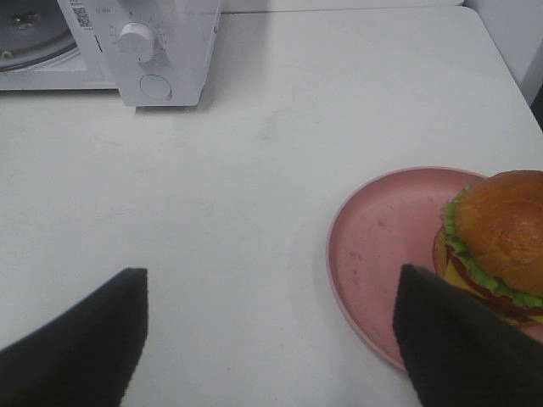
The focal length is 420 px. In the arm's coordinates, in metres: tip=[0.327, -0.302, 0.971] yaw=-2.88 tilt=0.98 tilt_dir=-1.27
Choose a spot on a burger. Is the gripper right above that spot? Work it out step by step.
Burger: pixel (501, 242)
Where the gripper would land: below the picture
Gap right in the picture ≈ 0.140 m
Gap up in the picture ≈ 0.079 m
Picture right, in the arm's axes = (cos(yaw), sin(yaw)) = (cos(-2.88), sin(-2.88)) = (-0.966, -0.259)
Picture up, in the arm's axes = (-sin(yaw), cos(yaw)) = (0.259, -0.966)
Move = gap right * picture right + gap up * picture up = 0.140 * (-0.966, -0.259) + 0.079 * (0.259, -0.966) = (-0.115, -0.113) m
New position = tip + move = (0.327, -0.302) + (-0.115, -0.113) = (0.212, -0.415) m
Length of the move = sqrt((-0.115)^2 + (-0.113)^2) = 0.161 m
Lined up (within 0.02 m)? 0.161 >= 0.02, so no
